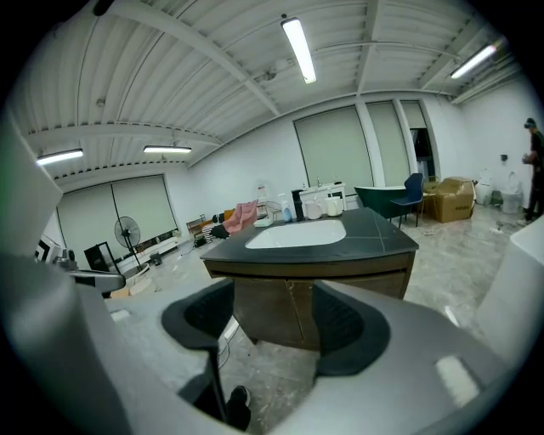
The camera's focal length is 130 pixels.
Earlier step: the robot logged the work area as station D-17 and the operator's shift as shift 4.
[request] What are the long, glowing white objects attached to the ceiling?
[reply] Ceiling lights
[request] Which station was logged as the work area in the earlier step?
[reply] Station D-17
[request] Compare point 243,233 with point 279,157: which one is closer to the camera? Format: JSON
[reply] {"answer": "point 243,233"}
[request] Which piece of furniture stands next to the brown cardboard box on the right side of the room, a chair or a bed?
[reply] Chair
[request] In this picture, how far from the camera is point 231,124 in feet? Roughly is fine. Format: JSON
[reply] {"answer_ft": 9}
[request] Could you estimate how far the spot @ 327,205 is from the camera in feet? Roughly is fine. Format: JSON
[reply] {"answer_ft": 2}
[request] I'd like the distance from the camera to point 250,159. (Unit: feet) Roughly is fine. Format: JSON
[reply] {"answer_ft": 11}
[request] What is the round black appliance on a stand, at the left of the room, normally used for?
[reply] Moving air to cool people
